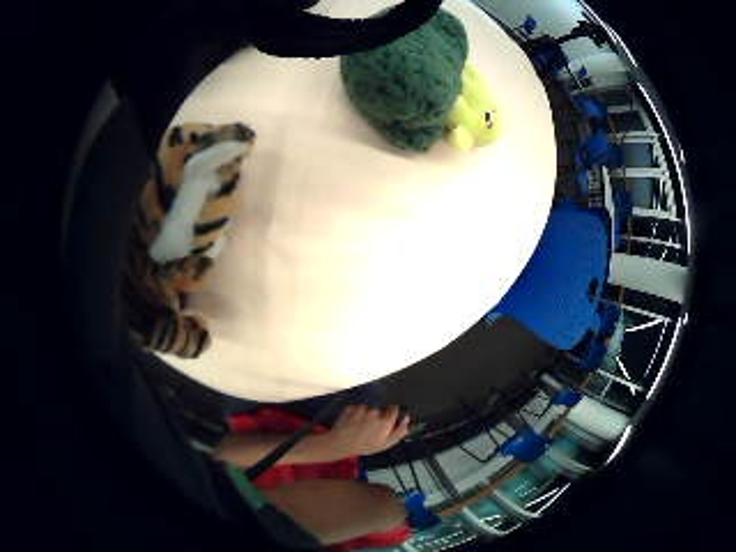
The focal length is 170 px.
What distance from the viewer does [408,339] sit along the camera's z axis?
16.1 centimetres

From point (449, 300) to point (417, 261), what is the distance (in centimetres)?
5.7

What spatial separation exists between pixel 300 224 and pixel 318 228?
0.049 ft

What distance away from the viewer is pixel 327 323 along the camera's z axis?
14.3 centimetres

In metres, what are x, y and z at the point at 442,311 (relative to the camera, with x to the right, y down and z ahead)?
(0.070, 0.047, 0.166)

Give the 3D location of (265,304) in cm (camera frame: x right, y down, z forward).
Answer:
(-9.0, 3.3, 12.8)

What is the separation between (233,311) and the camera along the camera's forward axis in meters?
0.122

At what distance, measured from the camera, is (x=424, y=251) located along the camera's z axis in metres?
0.153

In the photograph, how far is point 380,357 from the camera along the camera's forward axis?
0.515ft

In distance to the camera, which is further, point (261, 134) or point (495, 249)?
point (495, 249)

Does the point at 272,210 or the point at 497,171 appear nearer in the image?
the point at 272,210

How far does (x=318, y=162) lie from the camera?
4.73 inches

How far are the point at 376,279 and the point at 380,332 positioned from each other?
0.050m

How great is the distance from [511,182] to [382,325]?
240mm

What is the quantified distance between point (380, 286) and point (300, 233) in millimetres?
79

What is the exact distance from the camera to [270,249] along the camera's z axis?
0.123 meters

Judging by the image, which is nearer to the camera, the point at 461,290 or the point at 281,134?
the point at 281,134

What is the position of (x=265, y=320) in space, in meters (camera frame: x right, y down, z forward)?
(-0.093, 0.048, 0.130)

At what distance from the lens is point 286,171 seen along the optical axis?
11.5cm

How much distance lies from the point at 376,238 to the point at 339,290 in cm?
5.3

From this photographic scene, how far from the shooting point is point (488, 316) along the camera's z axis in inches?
18.60
